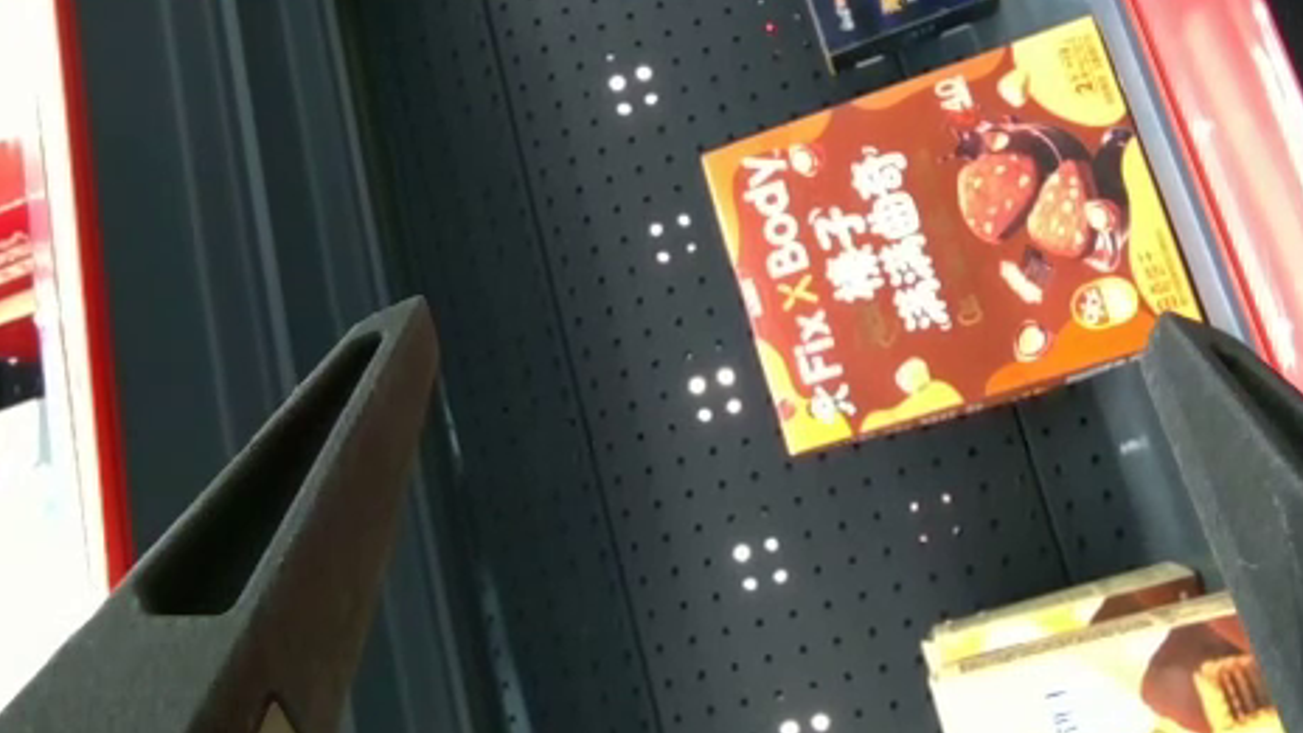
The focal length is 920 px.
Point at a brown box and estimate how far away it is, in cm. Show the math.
Pixel: (961, 262)
Endpoints: (747, 314), (1150, 172)
Size in pixels = √((1150 - 747)² + (314 - 172)²) = 427 px
True size ≈ 16.9 cm
Distance = focal length × true size / size in pixels = 920 × 16.9 / 427 = 36.4 cm
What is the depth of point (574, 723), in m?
0.615
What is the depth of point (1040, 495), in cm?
56.5
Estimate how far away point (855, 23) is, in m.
0.498
